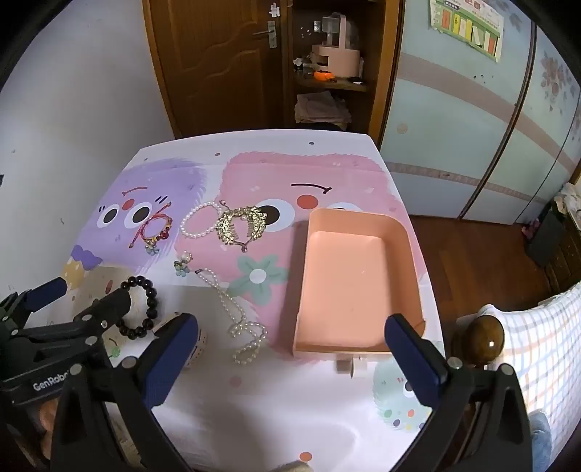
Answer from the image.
- nearer item, the spot at column 354, row 241 vs the spot at column 300, row 145: the spot at column 354, row 241
- nearer of the spot at column 164, row 381 and the spot at column 337, row 92: the spot at column 164, row 381
- range delta the spot at column 306, row 188 minus the spot at column 245, row 230: 5.2 cm
